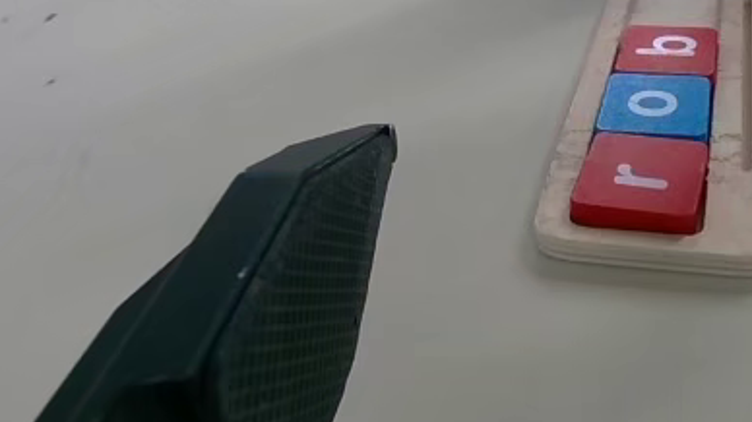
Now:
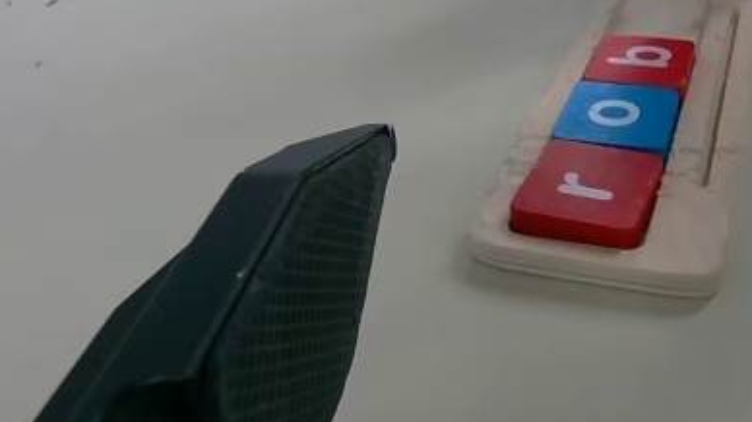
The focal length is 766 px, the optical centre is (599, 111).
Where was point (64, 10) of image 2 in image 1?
[66, 24]
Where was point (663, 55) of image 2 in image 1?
[689, 43]
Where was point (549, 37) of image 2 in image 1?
[568, 30]
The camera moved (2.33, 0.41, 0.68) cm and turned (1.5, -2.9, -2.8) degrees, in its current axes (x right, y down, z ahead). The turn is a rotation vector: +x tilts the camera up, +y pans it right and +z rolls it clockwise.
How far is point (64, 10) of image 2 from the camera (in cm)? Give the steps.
In image 1: (66, 24)
Lens distortion: too large to triangulate
Estimated depth ≈ 32.9 cm
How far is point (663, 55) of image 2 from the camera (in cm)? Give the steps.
In image 1: (689, 43)
Lens distortion: small
Without the rotation = (689, 43) rotated by (-1.5, 2.9, 2.8) degrees = (731, 68)
Shift in x = 731 − 663 = 68 px
Pixels from centre = 731 − 599 = 132 px
Depth = (focal length × move right − pixels from centre × move ahead) ÷ shift = (766 × 2.33 − 132 × 0.68) ÷ 68 = (1784.78 − 89.76) ÷ 68 = 1695.02 ÷ 68 = 24.9 cm
